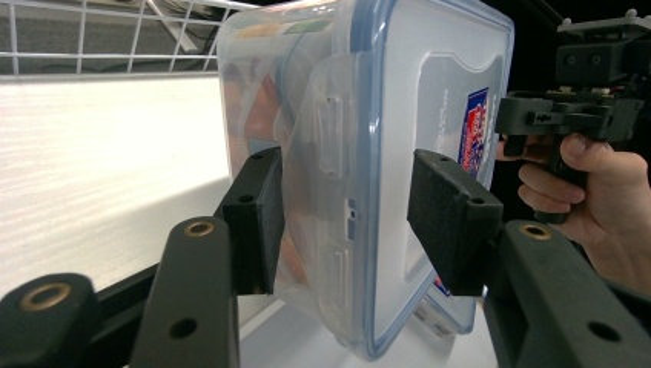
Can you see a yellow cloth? No.
Relative to the camera, is the surface at (177, 279) nearer than the surface at (360, 318)? Yes.
Where in the image do you see any container, and how far from the camera (in inches)? (369, 154), 4.1 inches
